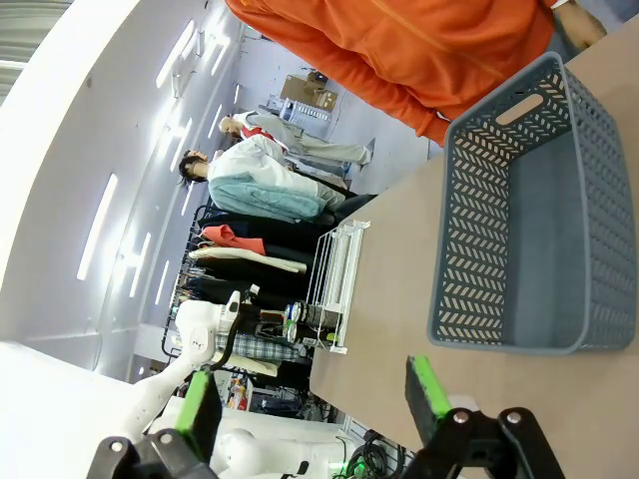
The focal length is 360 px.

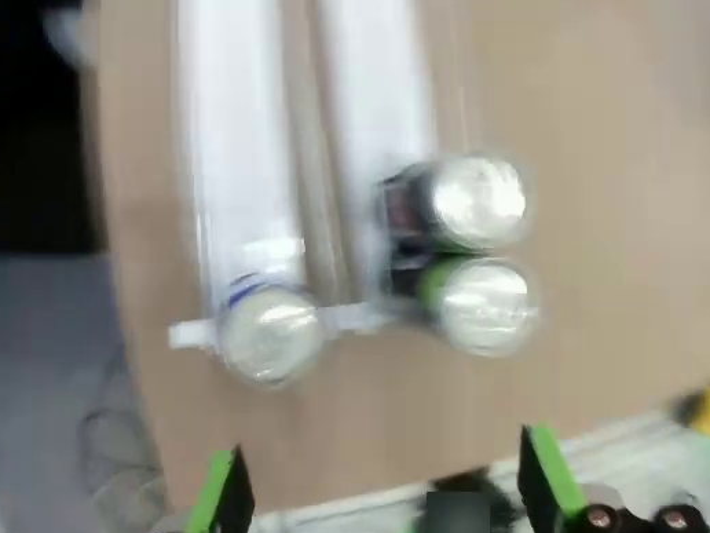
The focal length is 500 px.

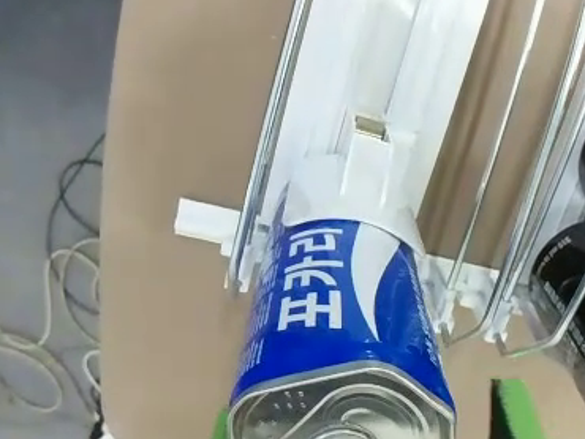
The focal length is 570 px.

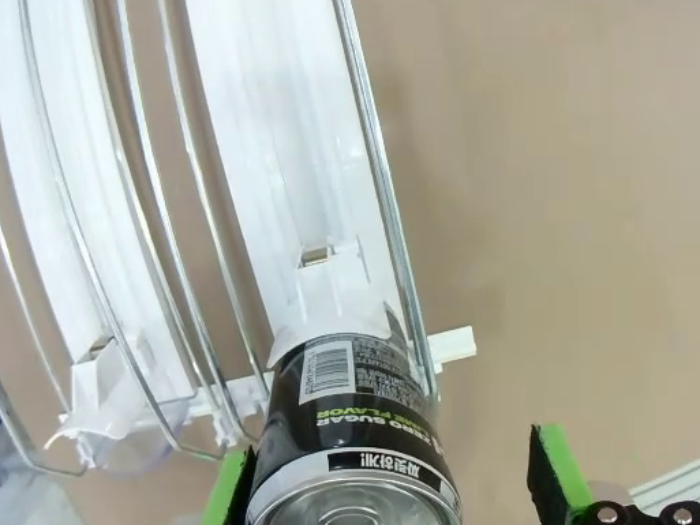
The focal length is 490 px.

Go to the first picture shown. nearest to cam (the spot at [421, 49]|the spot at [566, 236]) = The spot at [566, 236]
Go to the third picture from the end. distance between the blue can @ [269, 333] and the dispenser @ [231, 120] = 19.7 cm
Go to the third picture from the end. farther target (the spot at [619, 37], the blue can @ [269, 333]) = The spot at [619, 37]
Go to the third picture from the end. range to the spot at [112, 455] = 118.8 cm
